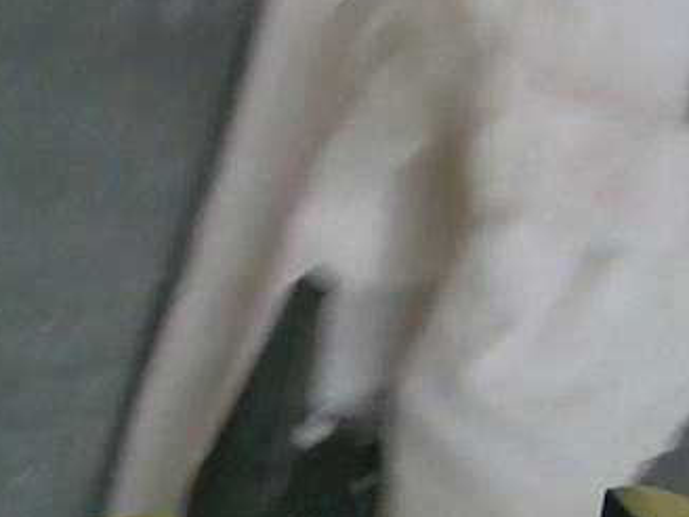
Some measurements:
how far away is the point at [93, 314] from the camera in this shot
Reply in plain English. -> In camera coordinates, the point at [93, 314] has a depth of 19.5cm.
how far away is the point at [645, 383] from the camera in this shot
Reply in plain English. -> In camera coordinates, the point at [645, 383] has a depth of 24.1cm.
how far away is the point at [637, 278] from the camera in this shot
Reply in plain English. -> In camera coordinates, the point at [637, 278] has a depth of 23.0cm.
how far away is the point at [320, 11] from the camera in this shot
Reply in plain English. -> In camera coordinates, the point at [320, 11] has a depth of 23.5cm.
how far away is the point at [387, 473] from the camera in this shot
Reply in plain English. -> In camera coordinates, the point at [387, 473] has a depth of 21.6cm.
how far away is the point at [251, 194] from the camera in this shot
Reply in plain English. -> In camera coordinates, the point at [251, 194] has a depth of 22.1cm.
